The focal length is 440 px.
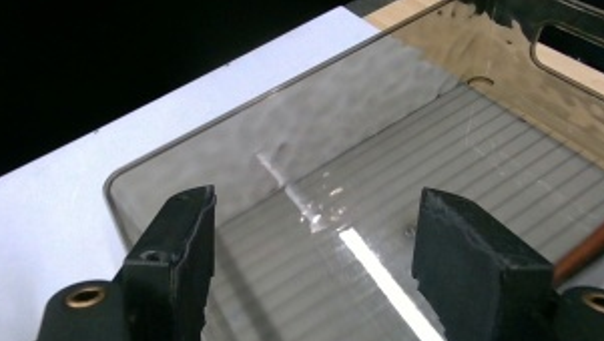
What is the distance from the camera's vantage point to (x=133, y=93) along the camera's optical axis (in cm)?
116.8

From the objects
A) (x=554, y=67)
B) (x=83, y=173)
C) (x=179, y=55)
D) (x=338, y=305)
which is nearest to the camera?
(x=338, y=305)

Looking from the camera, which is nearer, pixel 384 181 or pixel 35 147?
pixel 384 181

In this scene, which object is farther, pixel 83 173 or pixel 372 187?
pixel 83 173

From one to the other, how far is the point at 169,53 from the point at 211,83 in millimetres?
904

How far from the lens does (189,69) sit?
4.122 ft

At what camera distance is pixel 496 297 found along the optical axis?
7.2 cm

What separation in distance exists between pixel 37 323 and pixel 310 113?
20.5cm

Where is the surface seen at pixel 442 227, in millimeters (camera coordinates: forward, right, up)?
(91, 28, -12)

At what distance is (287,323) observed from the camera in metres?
0.225

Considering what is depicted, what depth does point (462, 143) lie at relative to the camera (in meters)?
0.286

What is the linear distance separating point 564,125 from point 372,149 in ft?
0.385

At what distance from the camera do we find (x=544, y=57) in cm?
27.9

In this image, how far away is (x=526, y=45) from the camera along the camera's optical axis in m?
0.281

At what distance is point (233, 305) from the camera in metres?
0.236

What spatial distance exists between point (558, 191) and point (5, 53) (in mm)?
1053

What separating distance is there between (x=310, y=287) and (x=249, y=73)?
0.671ft

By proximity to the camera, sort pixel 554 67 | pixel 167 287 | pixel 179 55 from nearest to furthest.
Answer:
pixel 167 287 → pixel 554 67 → pixel 179 55

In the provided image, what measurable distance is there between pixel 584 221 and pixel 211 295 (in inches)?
8.10

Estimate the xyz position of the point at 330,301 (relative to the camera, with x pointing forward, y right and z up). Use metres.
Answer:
(0.230, 0.015, -0.070)

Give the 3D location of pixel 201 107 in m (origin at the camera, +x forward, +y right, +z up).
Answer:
(0.350, -0.081, 0.051)

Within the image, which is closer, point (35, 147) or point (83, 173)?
point (83, 173)

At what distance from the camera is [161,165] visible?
0.219 metres
